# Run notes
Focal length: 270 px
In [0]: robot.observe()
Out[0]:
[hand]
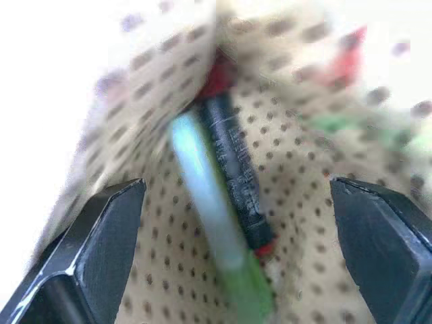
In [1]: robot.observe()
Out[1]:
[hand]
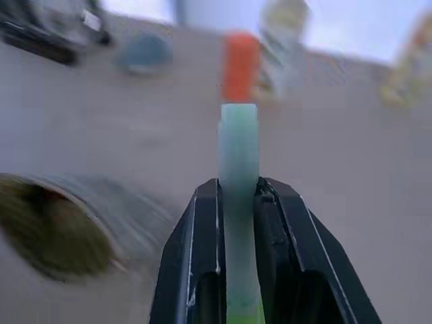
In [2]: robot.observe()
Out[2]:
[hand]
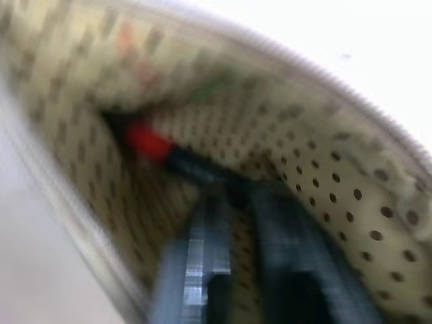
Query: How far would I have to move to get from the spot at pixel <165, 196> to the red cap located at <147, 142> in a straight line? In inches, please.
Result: 1.1 inches
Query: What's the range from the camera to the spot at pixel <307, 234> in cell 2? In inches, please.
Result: 2.6 inches
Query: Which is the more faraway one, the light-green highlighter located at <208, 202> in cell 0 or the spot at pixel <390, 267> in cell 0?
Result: the light-green highlighter located at <208, 202> in cell 0
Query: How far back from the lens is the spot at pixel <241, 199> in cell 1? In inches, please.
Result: 3.6 inches
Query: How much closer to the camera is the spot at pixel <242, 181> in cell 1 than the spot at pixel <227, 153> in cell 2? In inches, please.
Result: 1.4 inches
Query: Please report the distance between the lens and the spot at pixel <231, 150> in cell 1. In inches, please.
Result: 3.6 inches
